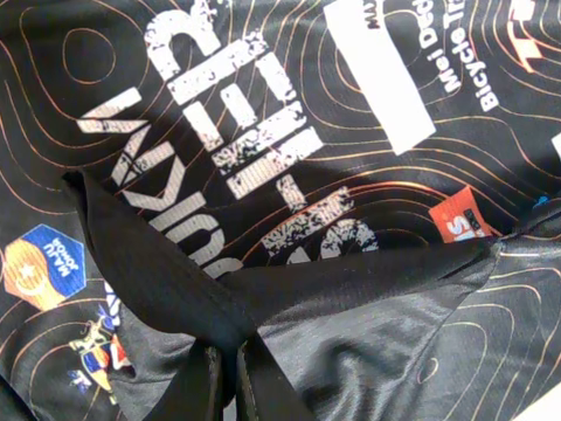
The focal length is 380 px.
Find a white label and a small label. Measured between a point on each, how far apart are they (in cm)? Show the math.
White label: pixel (365, 46), depth ≈ 18.2 cm
Small label: pixel (456, 215), depth ≈ 19.1 cm
Gap in the image plane ≈ 9.6 cm
Depth gap = 19.1 - 18.2 = 0.9 cm
Straight-line distance = √(gap in the image plane² + depth gap²) = √(9.6² + 0.9²) = 9.6 cm
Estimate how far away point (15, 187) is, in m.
0.170
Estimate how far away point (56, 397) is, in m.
0.177
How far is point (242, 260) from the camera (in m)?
0.185
